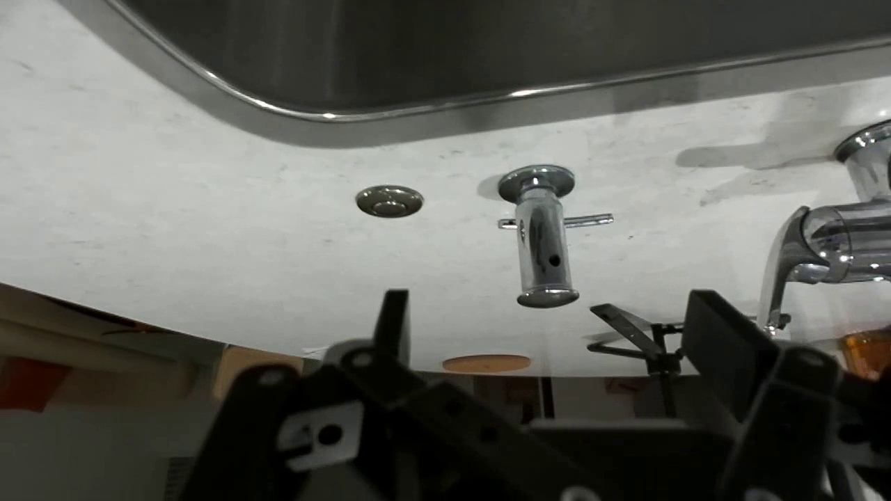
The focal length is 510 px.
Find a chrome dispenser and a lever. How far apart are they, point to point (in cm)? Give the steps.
Chrome dispenser: at (544, 240), depth ≈ 30.9 cm
Lever: at (779, 261), depth ≈ 27.7 cm
Gap in the image plane ≈ 12.2 cm
Depth gap = 30.9 − 27.7 = 3.2 cm
Total distance = √(gap in the image plane² + depth gap²) = √(12.2² + 3.2²) = 12.6 cm
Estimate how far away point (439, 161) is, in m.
0.309
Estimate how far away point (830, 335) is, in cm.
91.4
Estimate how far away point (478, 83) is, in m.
0.244
